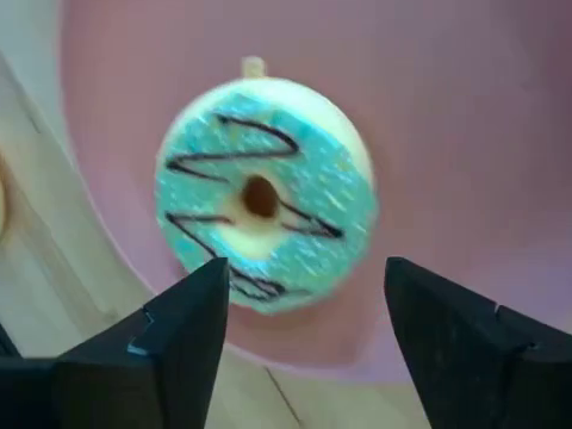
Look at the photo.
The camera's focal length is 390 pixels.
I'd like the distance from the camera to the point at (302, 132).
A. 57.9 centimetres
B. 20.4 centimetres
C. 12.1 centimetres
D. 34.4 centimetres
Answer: C
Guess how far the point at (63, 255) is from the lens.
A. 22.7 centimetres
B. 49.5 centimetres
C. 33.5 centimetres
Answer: A
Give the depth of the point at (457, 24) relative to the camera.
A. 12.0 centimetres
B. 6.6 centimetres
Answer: A
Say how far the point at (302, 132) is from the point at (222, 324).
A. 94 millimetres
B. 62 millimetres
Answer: B
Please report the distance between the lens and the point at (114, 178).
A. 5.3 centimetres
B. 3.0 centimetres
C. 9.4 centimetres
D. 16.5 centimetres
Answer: D
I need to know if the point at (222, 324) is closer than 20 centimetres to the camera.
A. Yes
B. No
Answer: A
